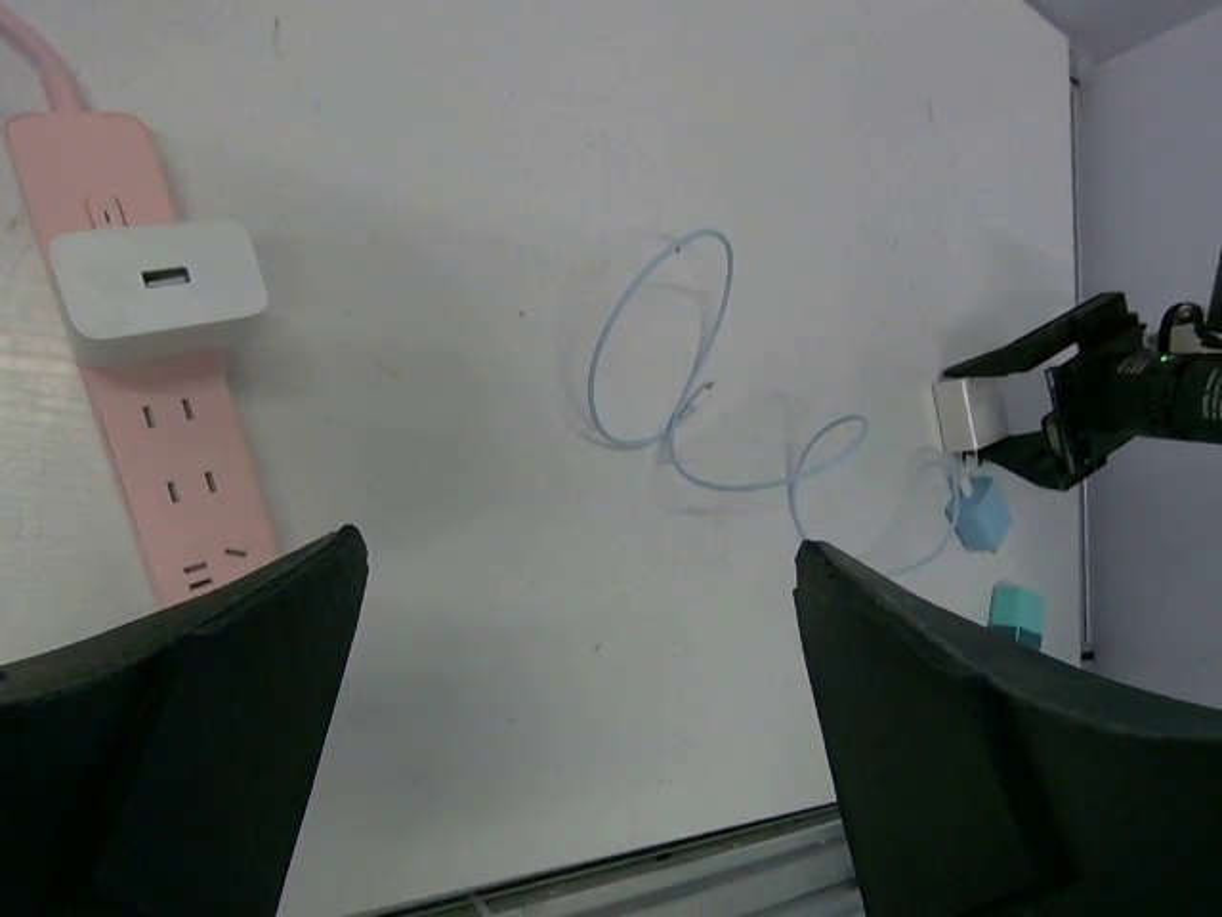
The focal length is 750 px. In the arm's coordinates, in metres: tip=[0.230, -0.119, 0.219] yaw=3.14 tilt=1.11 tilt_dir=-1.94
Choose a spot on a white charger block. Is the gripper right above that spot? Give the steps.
White charger block: at (176, 287)
Spot straight below the gripper: (313, 545)
Error right in the picture ≈ -0.064 m
Error up in the picture ≈ 0.078 m
Picture right, in the arm's axes = (cos(yaw), sin(yaw)) = (cos(3.14), sin(3.14)) = (-1.000, 0.002)
Picture up, in the arm's axes = (-sin(yaw), cos(yaw)) = (-0.002, -1.000)
Move = error right × picture right + error up × picture up = -0.064 × (-1.000, 0.002) + 0.078 × (-0.002, -1.000) = (0.064, -0.078) m
Goal = tip + move = (0.230, -0.119) + (0.064, -0.078) = (0.294, -0.197) m
Length of the move = √(0.064² + (-0.078)²) = 0.101 m
Lined up (within 0.02 m)? 0.101 ≥ 0.02, so no
